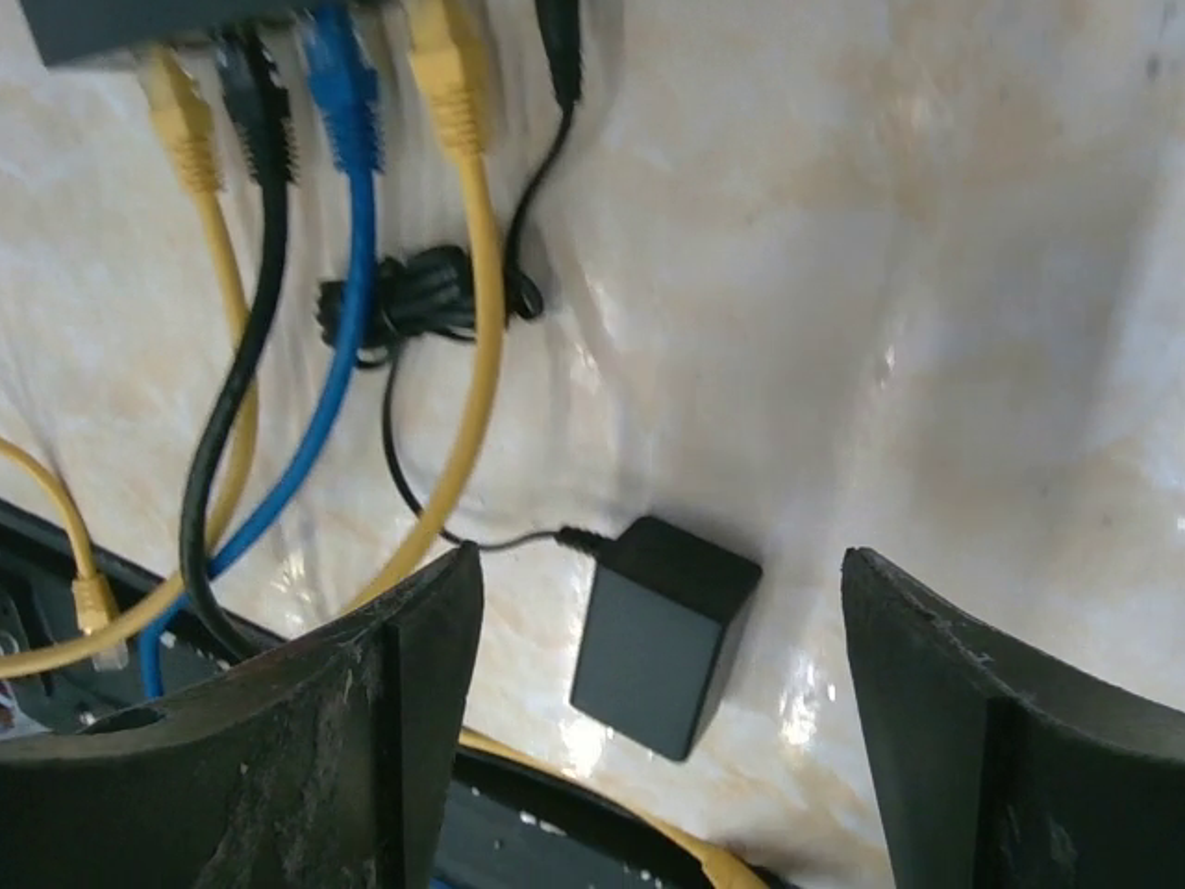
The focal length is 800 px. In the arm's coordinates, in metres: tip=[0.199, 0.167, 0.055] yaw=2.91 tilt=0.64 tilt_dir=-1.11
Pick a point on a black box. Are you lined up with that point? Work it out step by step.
Black box: pixel (673, 582)
Where the gripper would land if lowered straight down: (747, 472)
Gap right in the picture ~ -0.010 m
Gap up in the picture ~ -0.022 m
Picture right, in the arm's axes = (cos(yaw), sin(yaw)) = (cos(2.91), sin(2.91)) = (-0.973, 0.230)
Picture up, in the arm's axes = (-sin(yaw), cos(yaw)) = (-0.230, -0.973)
Move = gap right * picture right + gap up * picture up = -0.010 * (-0.973, 0.230) + (-0.022) * (-0.230, -0.973) = (0.015, 0.019) m
New position = tip + move = (0.199, 0.167) + (0.015, 0.019) = (0.214, 0.186) m
Length of the move = sqrt(0.015**2 + 0.019**2) = 0.024 m
Lined up (within 0.02 m)? 0.024 >= 0.02, so no
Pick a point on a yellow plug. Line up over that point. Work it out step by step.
Yellow plug: pixel (449, 63)
Where the gripper would land if lowered straight down: (747, 472)
Gap right in the picture ~ -0.059 m
Gap up in the picture ~ 0.087 m
Picture right, in the arm's axes = (cos(yaw), sin(yaw)) = (cos(2.91), sin(2.91)) = (-0.973, 0.230)
Picture up, in the arm's axes = (-sin(yaw), cos(yaw)) = (-0.230, -0.973)
Move = gap right * picture right + gap up * picture up = -0.059 * (-0.973, 0.230) + 0.087 * (-0.230, -0.973) = (0.037, -0.098) m
New position = tip + move = (0.199, 0.167) + (0.037, -0.098) = (0.236, 0.069) m
Length of the move = sqrt(0.037**2 + (-0.098)**2) = 0.105 m
Lined up to begin with (within 0.02 m)? 0.105 >= 0.02, so no
